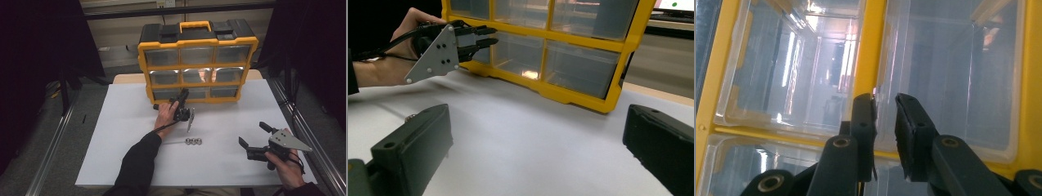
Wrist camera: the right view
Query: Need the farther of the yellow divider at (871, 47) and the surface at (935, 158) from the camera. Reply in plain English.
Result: Of the yellow divider at (871, 47) and the surface at (935, 158), the more distant from the viewpoint is the yellow divider at (871, 47).
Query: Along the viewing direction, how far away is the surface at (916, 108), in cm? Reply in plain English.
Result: The depth of the surface at (916, 108) is 8.7 cm.
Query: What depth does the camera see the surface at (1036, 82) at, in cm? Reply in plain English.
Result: From the lens, the surface at (1036, 82) is about 9.0 cm away.
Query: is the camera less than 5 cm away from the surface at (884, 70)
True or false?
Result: false
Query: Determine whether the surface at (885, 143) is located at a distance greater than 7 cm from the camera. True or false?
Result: true
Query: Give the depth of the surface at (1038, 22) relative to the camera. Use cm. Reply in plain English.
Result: In camera coordinates, the surface at (1038, 22) has a depth of 9.3 cm.
